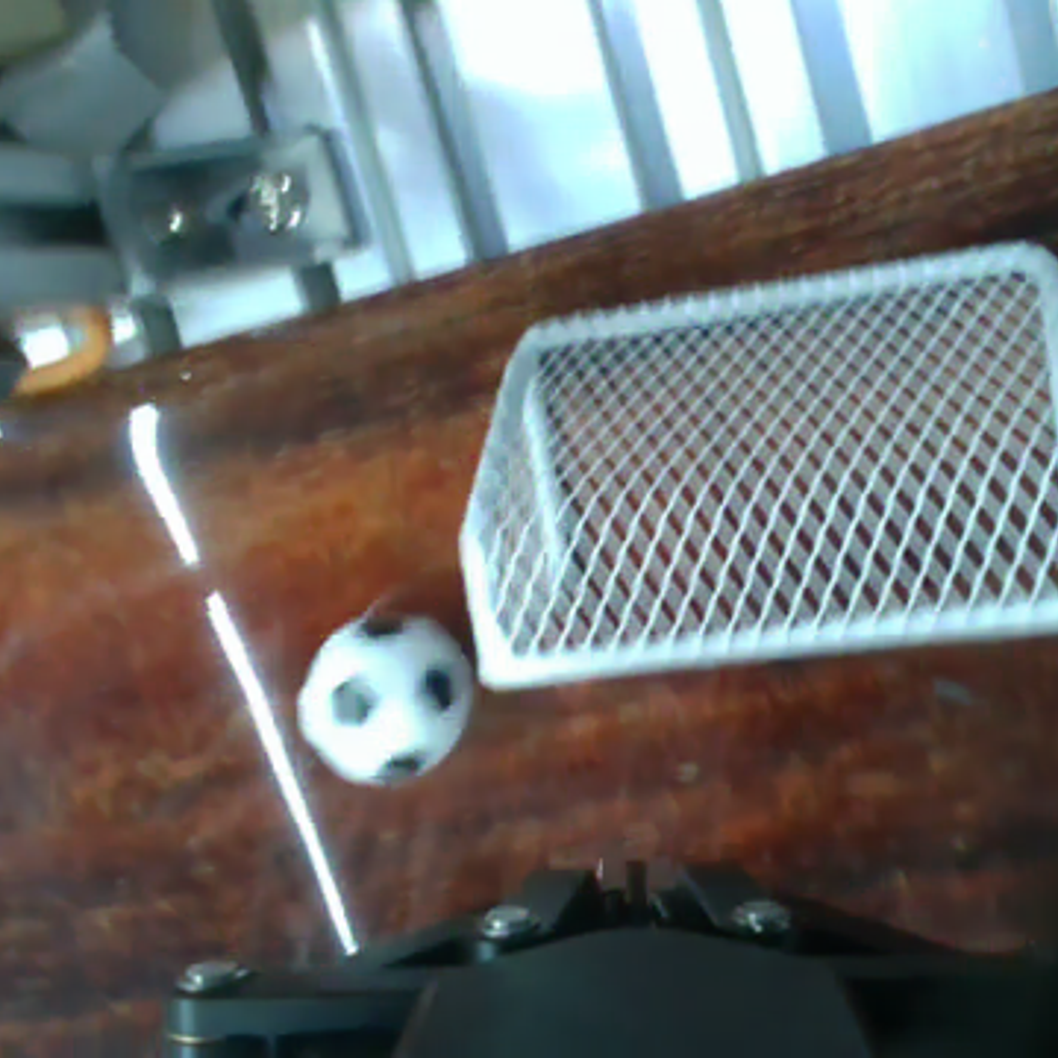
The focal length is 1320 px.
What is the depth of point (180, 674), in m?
0.32
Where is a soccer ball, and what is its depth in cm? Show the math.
Position in the image: (386, 703)
Edges: (324, 759), (449, 635)
Size in the image = √((449 − 324)² + (759 − 635)²) = 176 px
Real size ≈ 3.8 cm
Depth = focal length × real size / size in the image = 1320 × 3.8 / 176 = 28.5 cm
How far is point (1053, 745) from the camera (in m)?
0.29
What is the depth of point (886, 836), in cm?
29.8
